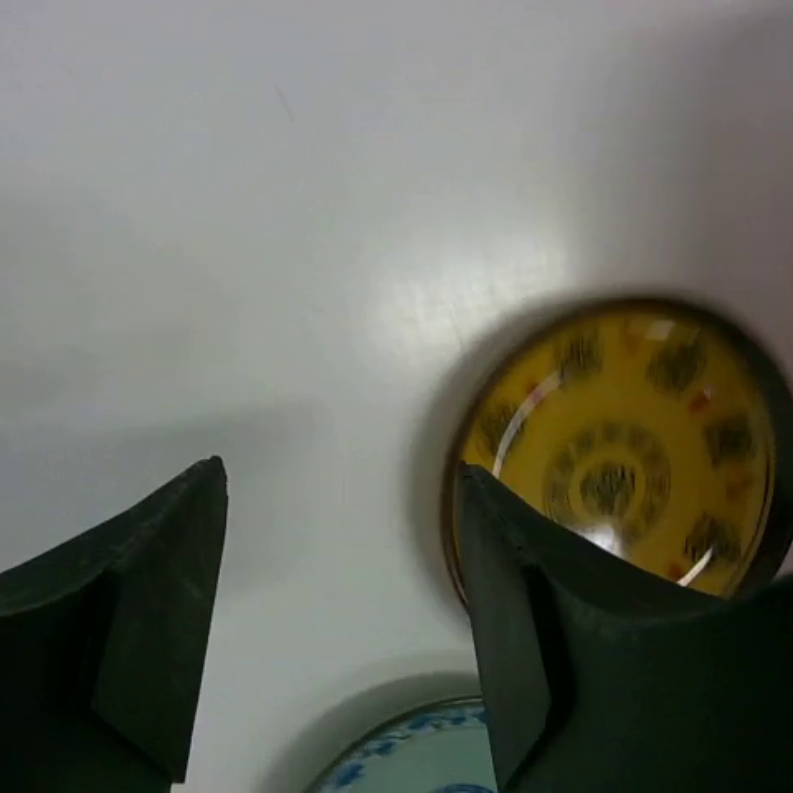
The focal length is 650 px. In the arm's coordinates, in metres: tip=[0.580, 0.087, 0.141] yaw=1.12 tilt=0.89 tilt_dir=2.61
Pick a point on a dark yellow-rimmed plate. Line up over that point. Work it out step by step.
Dark yellow-rimmed plate: pixel (640, 420)
Going straight down, the gripper lands at: (328, 450)
Gap right in the image: about 0.125 m
Gap up in the image: about 0.010 m
Image right, in the arm's axes = (cos(yaw), sin(yaw)) = (cos(1.12), sin(1.12)) = (0.436, 0.900)
Image up, in the arm's axes = (-sin(yaw), cos(yaw)) = (-0.900, 0.436)
Move = gap right * image right + gap up * image up = 0.125 * (0.436, 0.900) + 0.010 * (-0.900, 0.436) = (0.045, 0.117) m
New position = tip + move = (0.580, 0.087) + (0.045, 0.117) = (0.625, 0.204) m
Length of the move = sqrt(0.045^2 + 0.117^2) = 0.125 m
Lined up to begin with (within 0.02 m)? 0.125 >= 0.02, so no
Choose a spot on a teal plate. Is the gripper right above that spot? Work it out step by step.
Teal plate: pixel (435, 750)
Going straight down, the gripper lands at: (328, 450)
Gap right in the image: about 0.043 m
Gap up in the image: about -0.123 m
Image right, in the arm's axes = (cos(yaw), sin(yaw)) = (cos(1.12), sin(1.12)) = (0.436, 0.900)
Image up, in the arm's axes = (-sin(yaw), cos(yaw)) = (-0.900, 0.436)
Move = gap right * image right + gap up * image up = 0.043 * (0.436, 0.900) + (-0.123) * (-0.900, 0.436) = (0.129, -0.015) m
New position = tip + move = (0.580, 0.087) + (0.129, -0.015) = (0.709, 0.072) m
Length of the move = sqrt(0.129^2 + (-0.015)^2) = 0.130 m
Lined up (within 0.02 m)? 0.130 >= 0.02, so no
